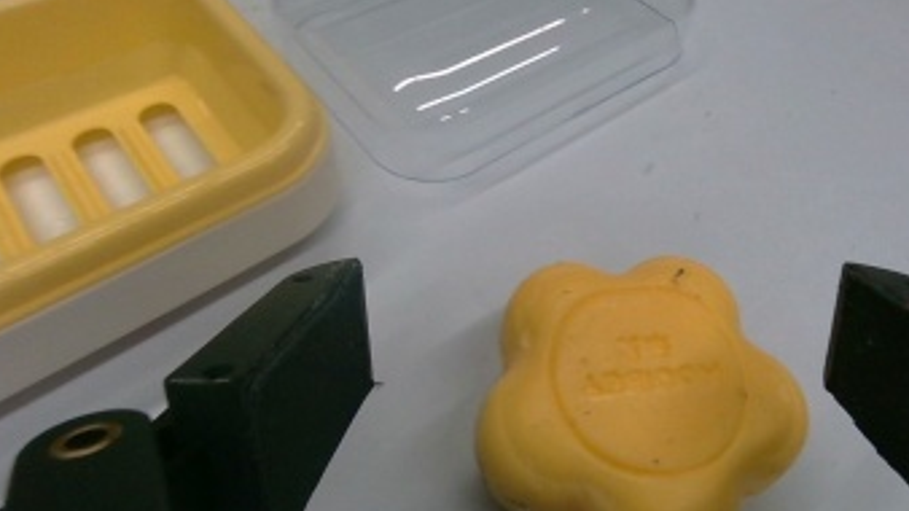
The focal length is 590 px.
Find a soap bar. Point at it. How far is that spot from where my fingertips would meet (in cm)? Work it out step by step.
Where the fingertips would meet: at (590, 297), depth ≈ 11.4 cm
Soap bar: at (644, 407), depth ≈ 10.6 cm
Ahead = object depth − fingertip depth = 10.6 − 11.4 = -0.8 cm
Right of the fingertips ≈ 0.9 cm
Down from the fingertips ≈ 1.9 cm
Straight-line distance = √(ahead² + right² + down²) = √((-0.8)² + 0.9² + 1.9²) = 2.2 cm
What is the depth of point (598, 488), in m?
0.099
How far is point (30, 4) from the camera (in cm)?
14.8
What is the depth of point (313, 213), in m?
0.144
